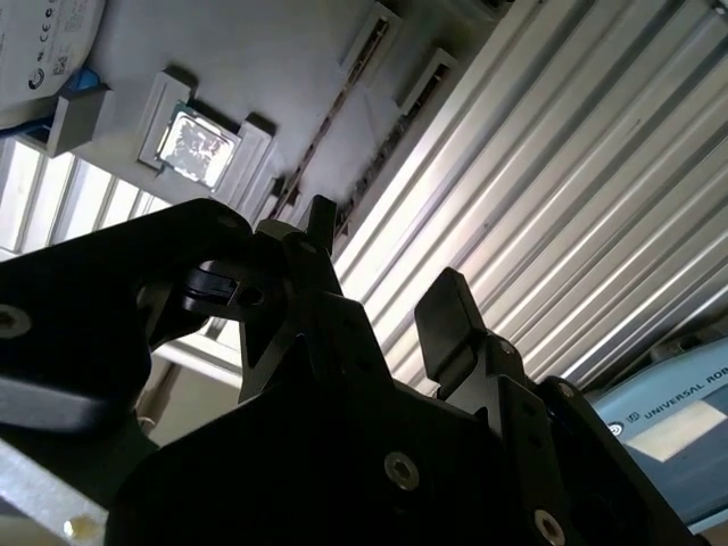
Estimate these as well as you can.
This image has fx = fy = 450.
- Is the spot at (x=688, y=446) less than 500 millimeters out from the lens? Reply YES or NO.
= YES
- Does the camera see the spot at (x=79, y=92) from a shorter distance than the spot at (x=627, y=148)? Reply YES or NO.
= YES
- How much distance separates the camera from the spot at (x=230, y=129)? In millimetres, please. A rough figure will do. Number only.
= 253
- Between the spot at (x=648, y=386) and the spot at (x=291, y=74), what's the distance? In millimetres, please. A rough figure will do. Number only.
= 318
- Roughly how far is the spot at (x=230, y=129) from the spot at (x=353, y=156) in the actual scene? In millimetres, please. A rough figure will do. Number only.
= 71
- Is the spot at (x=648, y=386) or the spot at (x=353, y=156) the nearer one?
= spot at (x=353, y=156)
